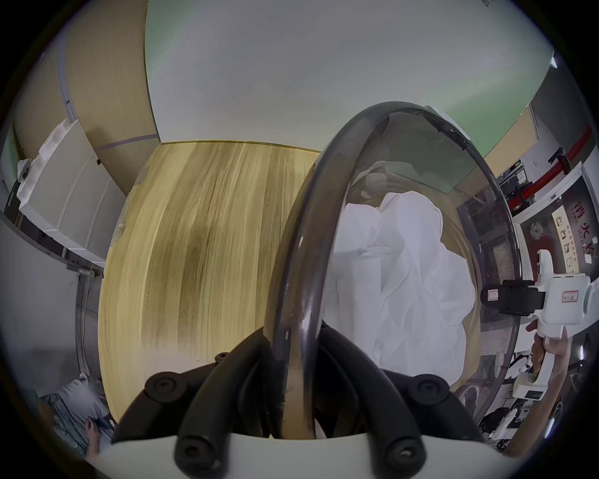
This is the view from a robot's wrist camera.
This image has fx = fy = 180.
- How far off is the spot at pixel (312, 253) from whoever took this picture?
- around 7.4 cm
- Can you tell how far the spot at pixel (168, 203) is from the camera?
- around 31.6 cm
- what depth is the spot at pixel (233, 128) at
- around 38.7 cm
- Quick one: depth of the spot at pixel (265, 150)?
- around 43.8 cm
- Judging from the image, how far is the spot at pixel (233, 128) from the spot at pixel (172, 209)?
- around 25.9 cm
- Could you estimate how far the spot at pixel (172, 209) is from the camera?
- around 31.4 cm
